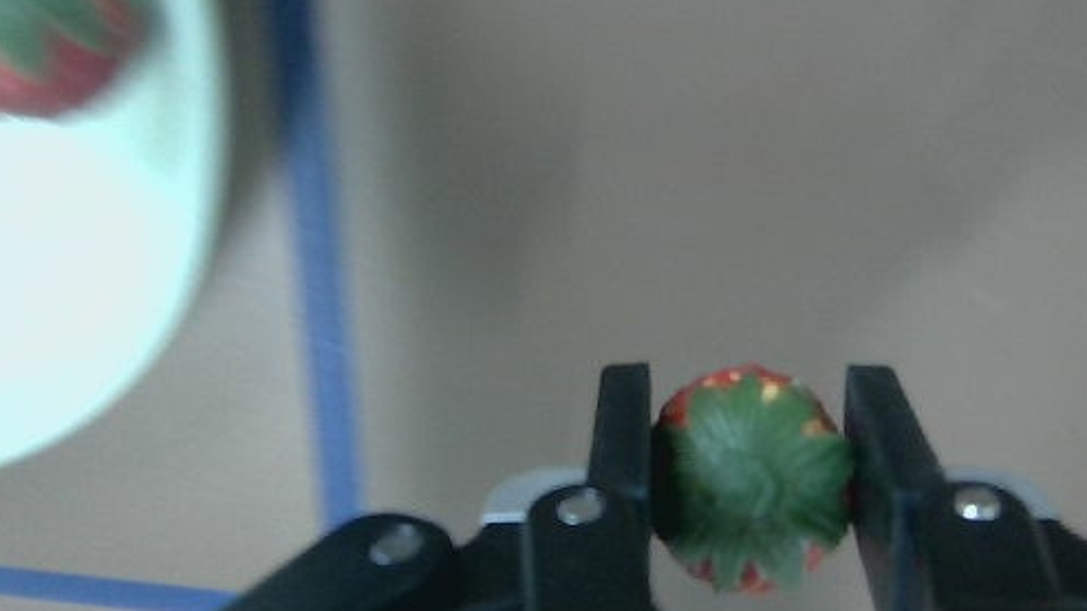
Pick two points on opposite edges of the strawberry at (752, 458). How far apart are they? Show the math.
Actual size ≈ 3.1 cm
Opposite edges: (752, 365), (752, 592)
Size in pixels = 592 − 365 = 227 px
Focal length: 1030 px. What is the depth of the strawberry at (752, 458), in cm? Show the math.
Distance = focal length × actual size / size in pixels = 1030 × 3.1 / 227 = 14.1 cm
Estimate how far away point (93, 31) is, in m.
0.168
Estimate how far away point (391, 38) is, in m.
0.178
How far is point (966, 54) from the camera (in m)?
0.175
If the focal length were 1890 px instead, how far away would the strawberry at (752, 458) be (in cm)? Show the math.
Distance = focal length × actual size / size in pixels = 1890 × 3.1 / 227 = 25.8 cm
